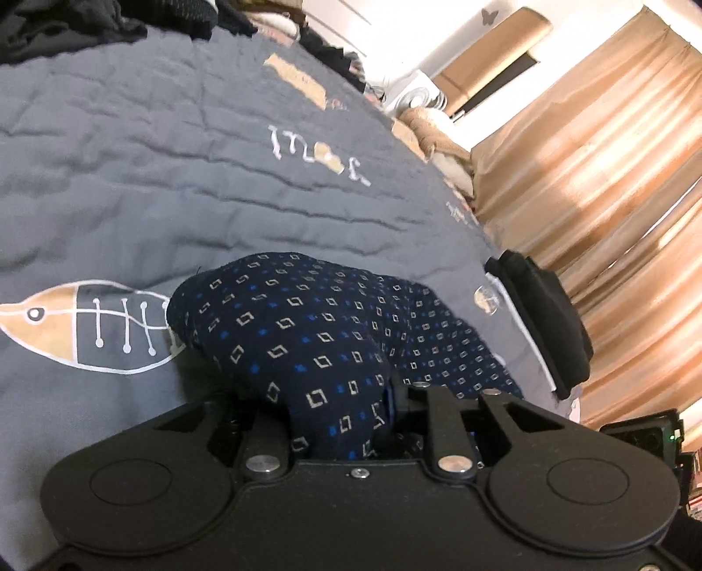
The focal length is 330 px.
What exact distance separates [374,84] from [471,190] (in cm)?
86.9

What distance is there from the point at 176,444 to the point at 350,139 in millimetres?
639

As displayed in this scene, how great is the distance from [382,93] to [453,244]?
5.021 feet

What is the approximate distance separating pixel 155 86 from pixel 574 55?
224.2 cm

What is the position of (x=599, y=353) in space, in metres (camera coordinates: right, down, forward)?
(1.092, 0.288, 1.209)

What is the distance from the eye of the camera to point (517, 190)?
5.092 ft

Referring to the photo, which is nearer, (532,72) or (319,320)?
(319,320)

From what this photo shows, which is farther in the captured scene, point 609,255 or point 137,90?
point 609,255

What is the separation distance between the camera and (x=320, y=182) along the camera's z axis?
38.5 centimetres

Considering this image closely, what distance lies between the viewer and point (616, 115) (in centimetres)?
115.4

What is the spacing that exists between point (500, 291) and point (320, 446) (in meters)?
0.689

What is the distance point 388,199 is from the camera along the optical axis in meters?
0.529

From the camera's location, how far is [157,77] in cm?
25.9

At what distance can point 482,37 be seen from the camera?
1548mm

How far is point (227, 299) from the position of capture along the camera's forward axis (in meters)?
0.100

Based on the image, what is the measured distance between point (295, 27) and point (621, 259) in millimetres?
1762

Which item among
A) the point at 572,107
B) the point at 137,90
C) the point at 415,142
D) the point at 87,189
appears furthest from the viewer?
the point at 572,107

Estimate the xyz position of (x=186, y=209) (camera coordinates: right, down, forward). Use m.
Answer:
(-0.120, -0.056, 0.199)

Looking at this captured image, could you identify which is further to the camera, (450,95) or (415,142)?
(450,95)

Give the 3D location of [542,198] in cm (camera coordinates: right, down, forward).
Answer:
(93.0, -47.5, 147.0)

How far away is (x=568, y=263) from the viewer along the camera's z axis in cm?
138.2

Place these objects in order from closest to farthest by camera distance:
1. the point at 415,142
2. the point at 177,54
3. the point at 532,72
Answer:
the point at 177,54 → the point at 415,142 → the point at 532,72

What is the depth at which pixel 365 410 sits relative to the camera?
0.093 metres
